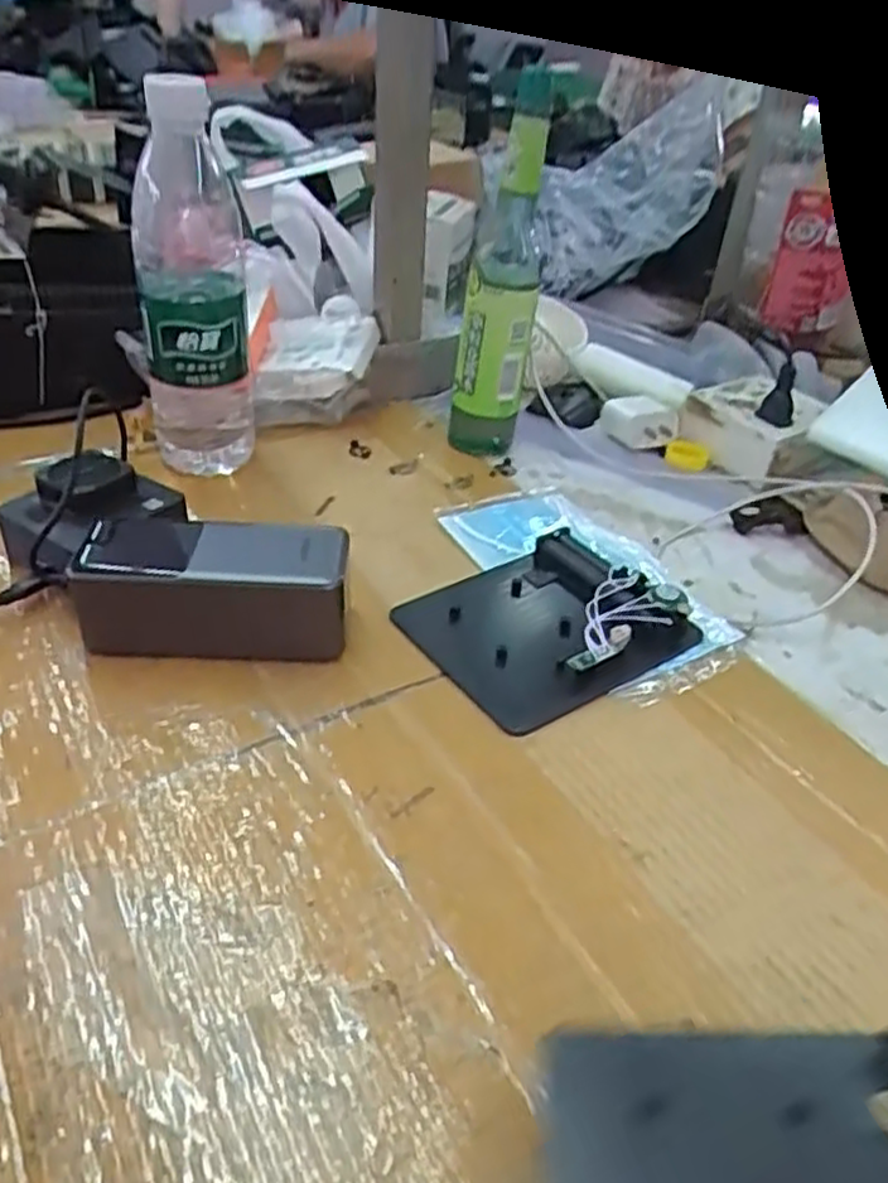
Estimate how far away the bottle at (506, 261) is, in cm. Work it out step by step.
Edges: (536, 66), (479, 455)
True size ≈ 25.9 cm
Size in pixels = √((536 - 479)² + (455 - 66)²) = 393 px
Focal length ≈ 870 px
Distance from the camera = focal length · true size / size in pixels = 870 · 25.9 / 393 = 57.3 cm
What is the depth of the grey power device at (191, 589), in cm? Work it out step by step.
Edges: (68, 585), (346, 595)
True size ≈ 13.9 cm
Size in pixels = √((346 - 68)² + (595 - 585)²) = 278 px
Distance from the camera = focal length · true size / size in pixels = 870 · 13.9 / 278 = 43.5 cm
